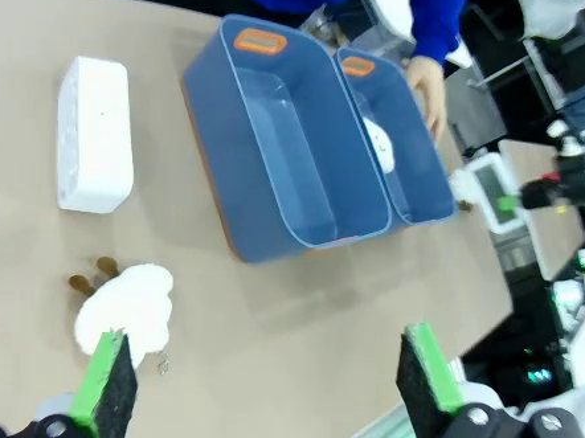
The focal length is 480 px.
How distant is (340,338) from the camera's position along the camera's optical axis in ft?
1.968

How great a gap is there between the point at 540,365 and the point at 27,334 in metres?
2.788

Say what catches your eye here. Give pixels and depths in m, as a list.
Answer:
- clock [93,135]: 0.366 m

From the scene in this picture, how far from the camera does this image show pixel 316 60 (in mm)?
640

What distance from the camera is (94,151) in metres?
0.363

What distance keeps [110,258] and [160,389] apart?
12.9 centimetres

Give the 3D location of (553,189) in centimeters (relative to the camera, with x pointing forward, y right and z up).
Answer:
(73.6, 44.6, 4.8)

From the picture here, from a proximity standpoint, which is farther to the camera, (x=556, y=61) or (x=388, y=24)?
(x=556, y=61)

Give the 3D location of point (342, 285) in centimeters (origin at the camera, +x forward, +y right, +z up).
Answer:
(63.5, 6.7, -8.8)

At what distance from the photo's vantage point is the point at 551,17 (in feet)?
7.366

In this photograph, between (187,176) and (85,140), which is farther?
(187,176)

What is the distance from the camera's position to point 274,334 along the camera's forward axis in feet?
1.733

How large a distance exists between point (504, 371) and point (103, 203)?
8.865 feet

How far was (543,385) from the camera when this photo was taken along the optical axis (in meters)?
2.444

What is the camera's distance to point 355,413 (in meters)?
0.573

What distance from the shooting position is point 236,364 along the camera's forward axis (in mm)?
477

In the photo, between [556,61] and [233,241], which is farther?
[556,61]

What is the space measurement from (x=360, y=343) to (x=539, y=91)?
13.691 feet
